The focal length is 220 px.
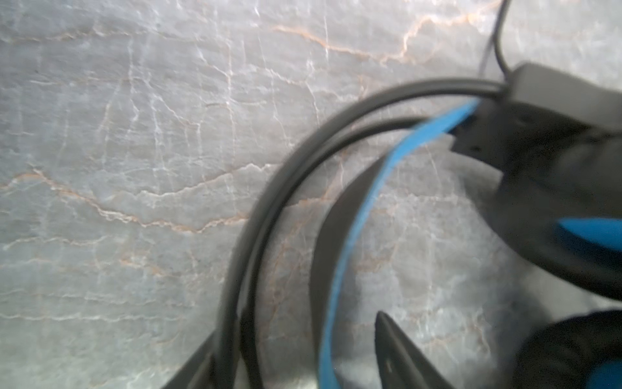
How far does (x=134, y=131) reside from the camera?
0.333 feet

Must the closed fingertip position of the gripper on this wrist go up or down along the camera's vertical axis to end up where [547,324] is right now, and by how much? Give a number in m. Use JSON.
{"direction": "down", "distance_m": 0.018}

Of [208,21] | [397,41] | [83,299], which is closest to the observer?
[83,299]

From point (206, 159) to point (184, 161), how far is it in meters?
0.010

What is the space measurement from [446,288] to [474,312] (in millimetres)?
21

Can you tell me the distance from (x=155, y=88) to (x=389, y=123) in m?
0.123

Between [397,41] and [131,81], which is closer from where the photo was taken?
[131,81]

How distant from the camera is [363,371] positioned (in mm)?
105

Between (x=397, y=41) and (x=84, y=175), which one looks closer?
(x=84, y=175)

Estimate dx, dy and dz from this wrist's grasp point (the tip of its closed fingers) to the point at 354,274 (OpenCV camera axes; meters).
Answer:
(0.024, -0.014, 0.016)

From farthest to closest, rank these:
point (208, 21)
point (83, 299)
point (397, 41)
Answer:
point (397, 41)
point (208, 21)
point (83, 299)

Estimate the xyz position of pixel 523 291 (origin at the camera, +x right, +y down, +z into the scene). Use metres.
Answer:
(0.126, 0.051, 0.127)

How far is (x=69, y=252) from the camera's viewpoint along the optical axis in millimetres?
90

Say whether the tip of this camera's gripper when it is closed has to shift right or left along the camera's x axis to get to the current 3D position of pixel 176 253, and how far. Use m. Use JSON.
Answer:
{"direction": "left", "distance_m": 0.059}

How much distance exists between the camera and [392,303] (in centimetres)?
11.2

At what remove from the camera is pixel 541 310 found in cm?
12.7

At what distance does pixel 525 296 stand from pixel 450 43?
154 mm

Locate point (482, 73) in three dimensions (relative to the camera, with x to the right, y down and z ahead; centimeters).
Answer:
(11.7, -7.8, 14.6)

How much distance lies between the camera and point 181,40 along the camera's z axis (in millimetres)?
112

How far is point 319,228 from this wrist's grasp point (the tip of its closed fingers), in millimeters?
40

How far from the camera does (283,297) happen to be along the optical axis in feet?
0.337

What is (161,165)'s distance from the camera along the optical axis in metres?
0.102

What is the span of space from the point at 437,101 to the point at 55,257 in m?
0.205

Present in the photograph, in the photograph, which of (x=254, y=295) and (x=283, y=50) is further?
(x=283, y=50)

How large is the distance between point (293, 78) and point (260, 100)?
2.2 cm

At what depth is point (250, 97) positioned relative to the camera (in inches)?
4.49

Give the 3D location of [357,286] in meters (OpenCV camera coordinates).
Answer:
(0.025, 0.042, 0.110)
